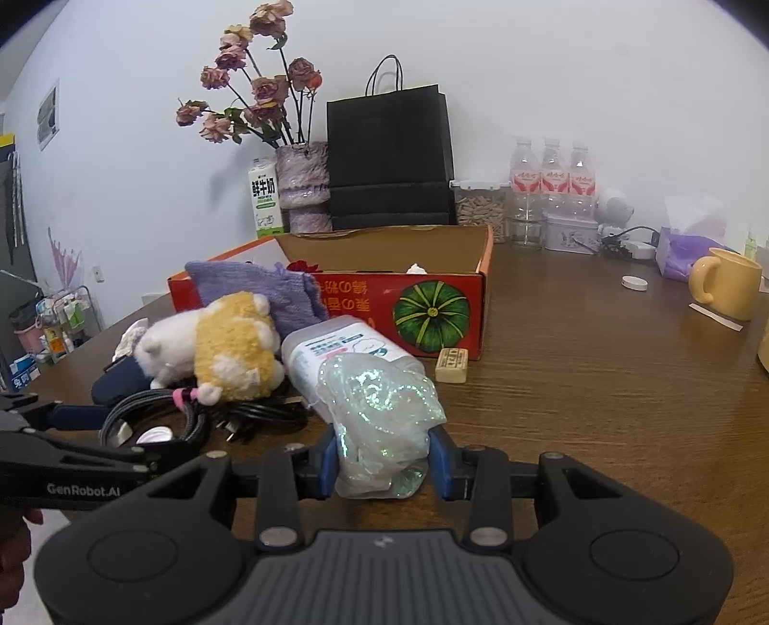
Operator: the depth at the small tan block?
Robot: Around 26 centimeters.
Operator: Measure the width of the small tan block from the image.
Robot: Around 2 centimeters.
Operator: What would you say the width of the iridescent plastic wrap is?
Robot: Around 4 centimeters.
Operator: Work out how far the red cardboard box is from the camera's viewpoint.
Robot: Around 27 centimeters.
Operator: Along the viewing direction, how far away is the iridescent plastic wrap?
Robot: Around 13 centimeters.
